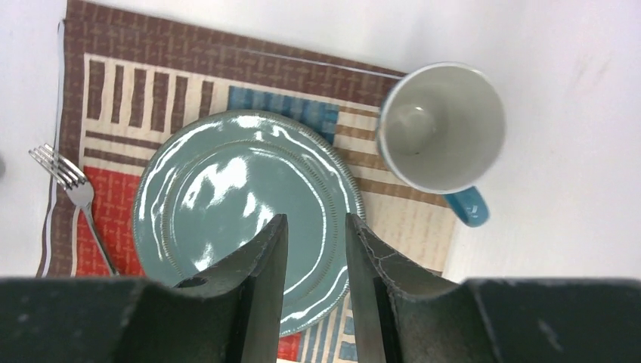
- To stop the silver fork at <67, 174> from being pushed sideways into the blue handle at <466, 202>, which side of the silver fork at <67, 174> should a stopper go on, right or left, as the camera sees it?
- right
- If the aim is to nudge the silver fork at <67, 174> so it ends up further from the blue handle at <466, 202>, should the gripper contact the silver fork at <67, 174> on its left or right side from the camera's perspective?
- right
